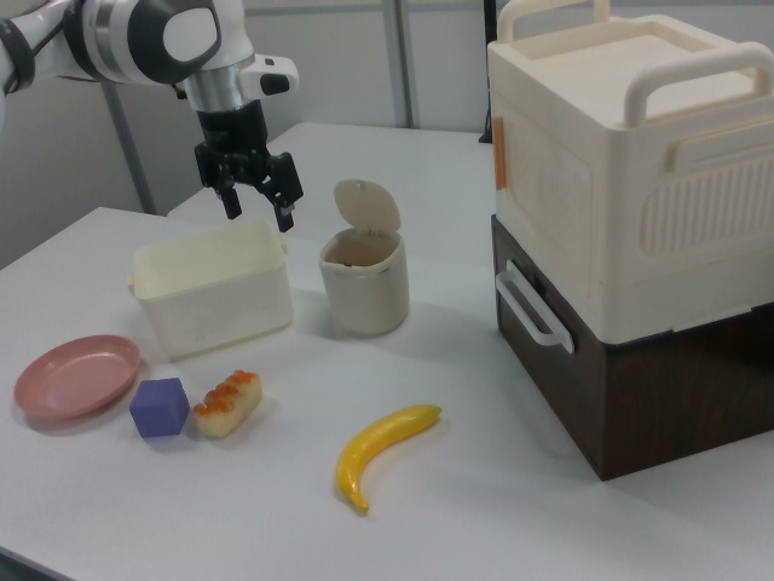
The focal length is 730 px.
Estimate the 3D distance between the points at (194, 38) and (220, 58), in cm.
6.6
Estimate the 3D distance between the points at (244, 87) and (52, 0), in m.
0.207
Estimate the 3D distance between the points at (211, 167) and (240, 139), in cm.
10.8
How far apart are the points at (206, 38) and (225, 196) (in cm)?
25.3
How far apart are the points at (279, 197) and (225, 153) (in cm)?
8.4
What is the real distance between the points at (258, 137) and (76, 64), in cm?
20.7
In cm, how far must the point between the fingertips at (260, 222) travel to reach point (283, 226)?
5.1
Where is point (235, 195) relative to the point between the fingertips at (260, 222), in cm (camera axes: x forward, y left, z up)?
1.2, 3.6, 3.6
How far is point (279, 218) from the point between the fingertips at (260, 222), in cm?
5.5
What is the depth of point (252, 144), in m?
0.863
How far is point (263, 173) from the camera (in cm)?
89.0
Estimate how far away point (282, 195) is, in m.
0.883
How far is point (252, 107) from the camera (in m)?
0.855
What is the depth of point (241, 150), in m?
0.860
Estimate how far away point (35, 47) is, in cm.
72.2
